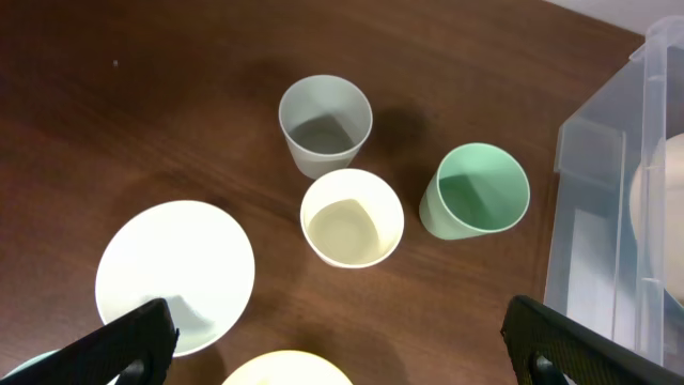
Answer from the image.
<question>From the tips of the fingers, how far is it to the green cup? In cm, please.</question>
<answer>28.7 centimeters</answer>
